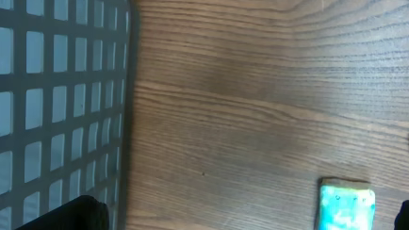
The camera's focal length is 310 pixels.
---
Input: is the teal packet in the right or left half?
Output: right
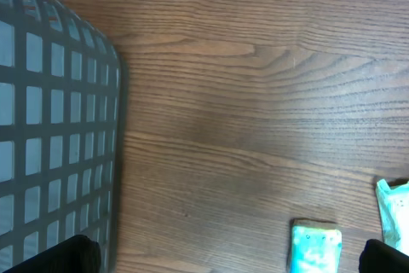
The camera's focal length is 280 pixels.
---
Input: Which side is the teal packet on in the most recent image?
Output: right
